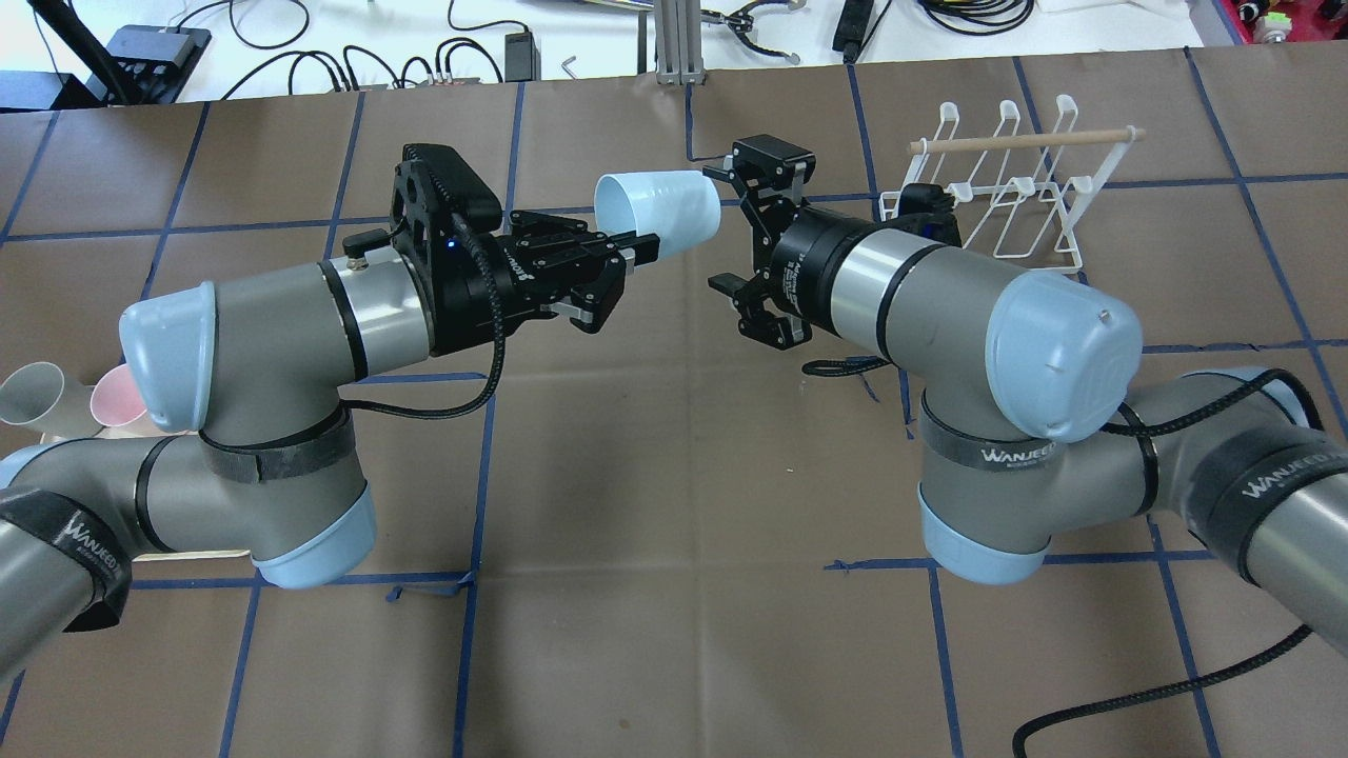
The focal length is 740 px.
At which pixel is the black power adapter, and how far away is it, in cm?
(521, 58), 120.2 cm
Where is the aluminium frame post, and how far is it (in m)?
(677, 46), 1.006 m
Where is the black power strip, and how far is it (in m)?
(852, 21), 1.201 m
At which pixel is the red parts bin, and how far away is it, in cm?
(1310, 20), 114.3 cm
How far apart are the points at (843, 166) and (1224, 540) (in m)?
0.716
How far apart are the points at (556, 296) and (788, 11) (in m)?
0.968
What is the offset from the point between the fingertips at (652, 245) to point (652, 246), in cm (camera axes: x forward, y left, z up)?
-1.5, -0.1, -0.3
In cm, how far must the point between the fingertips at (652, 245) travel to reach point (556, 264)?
9.5
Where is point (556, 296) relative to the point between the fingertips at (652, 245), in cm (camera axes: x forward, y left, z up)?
-7.7, 6.1, -4.7
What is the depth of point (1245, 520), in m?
0.366
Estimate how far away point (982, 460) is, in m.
0.393
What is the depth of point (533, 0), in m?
1.283
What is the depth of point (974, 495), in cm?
40.8
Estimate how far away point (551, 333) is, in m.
0.912
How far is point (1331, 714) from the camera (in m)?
0.697
